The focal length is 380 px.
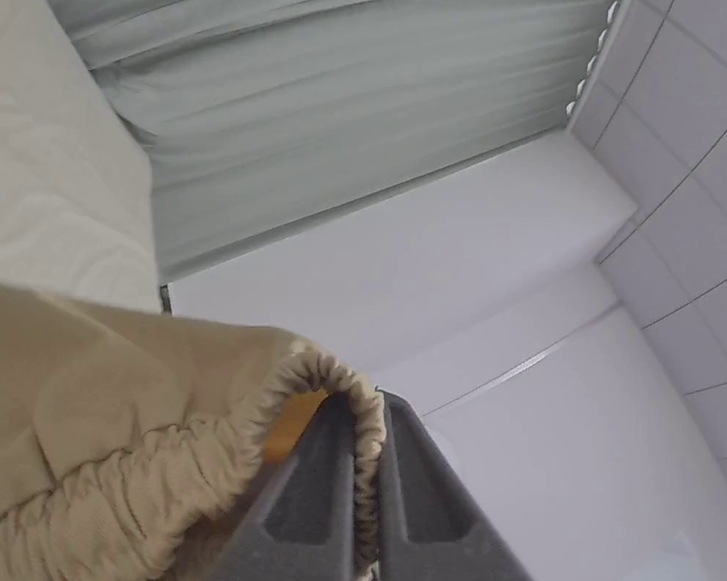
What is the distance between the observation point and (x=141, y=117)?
1.158 metres

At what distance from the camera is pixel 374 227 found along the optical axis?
2155mm

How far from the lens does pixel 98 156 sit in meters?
0.921

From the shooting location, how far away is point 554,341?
254.9 centimetres

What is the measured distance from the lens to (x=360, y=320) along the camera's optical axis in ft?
6.698

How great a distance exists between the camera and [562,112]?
2.229 m

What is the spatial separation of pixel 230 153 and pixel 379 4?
86.5 centimetres

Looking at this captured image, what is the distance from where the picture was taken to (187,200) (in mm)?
1630

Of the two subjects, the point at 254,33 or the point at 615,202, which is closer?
the point at 254,33

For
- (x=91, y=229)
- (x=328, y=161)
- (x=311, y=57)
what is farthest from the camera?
(x=328, y=161)

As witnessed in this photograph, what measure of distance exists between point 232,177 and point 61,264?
1.073 meters

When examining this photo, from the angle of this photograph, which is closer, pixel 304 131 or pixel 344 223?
pixel 304 131

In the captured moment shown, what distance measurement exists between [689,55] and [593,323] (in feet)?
6.174

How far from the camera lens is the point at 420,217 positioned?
2180 mm

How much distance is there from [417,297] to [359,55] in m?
1.278

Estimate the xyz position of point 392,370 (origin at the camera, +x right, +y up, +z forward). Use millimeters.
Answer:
(186, -522, 2506)

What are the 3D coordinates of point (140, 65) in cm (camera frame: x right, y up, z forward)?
(-78.5, 74.2, 103.3)

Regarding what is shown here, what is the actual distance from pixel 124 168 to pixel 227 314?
3.394ft

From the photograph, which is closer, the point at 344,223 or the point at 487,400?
the point at 344,223

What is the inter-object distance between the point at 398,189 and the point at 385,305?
0.692 m

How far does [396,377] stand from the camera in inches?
98.30

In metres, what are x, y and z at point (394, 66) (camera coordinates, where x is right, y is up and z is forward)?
(0.135, 0.927, 1.395)

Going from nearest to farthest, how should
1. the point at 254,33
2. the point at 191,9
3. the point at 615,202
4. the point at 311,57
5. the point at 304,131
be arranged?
1. the point at 191,9
2. the point at 254,33
3. the point at 311,57
4. the point at 304,131
5. the point at 615,202
